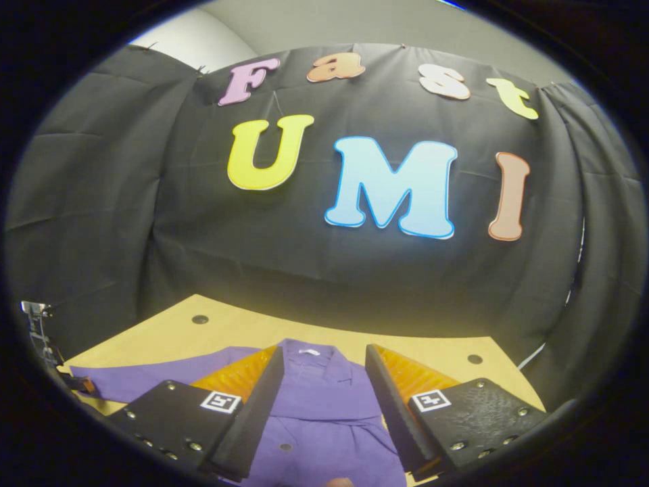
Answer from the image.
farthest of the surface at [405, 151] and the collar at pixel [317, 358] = The surface at [405, 151].
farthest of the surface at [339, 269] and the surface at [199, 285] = The surface at [199, 285].
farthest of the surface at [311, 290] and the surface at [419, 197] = The surface at [311, 290].
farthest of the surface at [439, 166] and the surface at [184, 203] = The surface at [184, 203].
